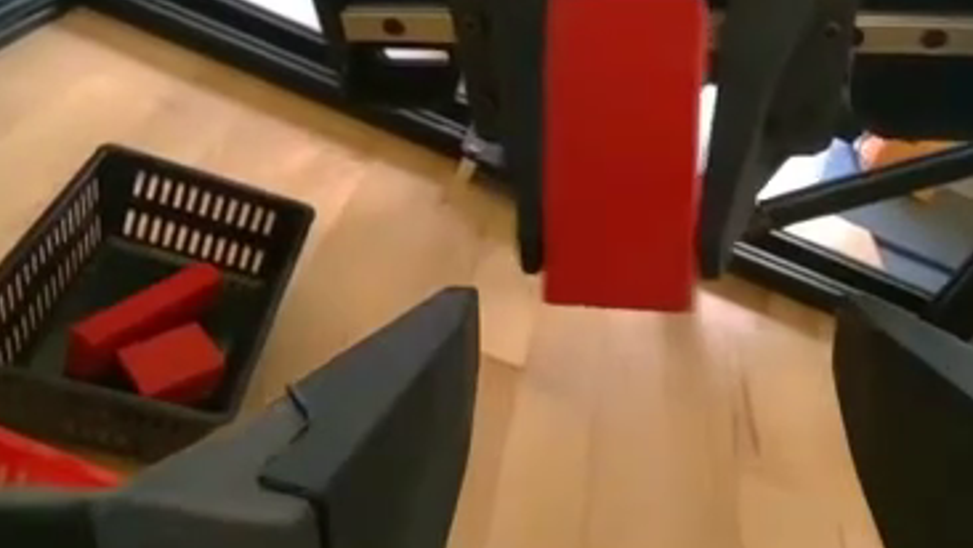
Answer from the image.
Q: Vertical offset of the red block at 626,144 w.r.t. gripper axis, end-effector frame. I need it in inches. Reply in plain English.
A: On the wrist cam picture, the red block at 626,144 is away from where the fingers aim, vertically, by 0.1 in up.
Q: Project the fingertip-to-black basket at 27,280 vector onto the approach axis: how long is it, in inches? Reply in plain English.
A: Along where the gripper points, the separation between its tips and the black basket at 27,280 is 9.8 in.
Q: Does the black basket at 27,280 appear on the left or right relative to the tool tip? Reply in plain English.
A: Relative to the gripper, the black basket at 27,280 is on the left.
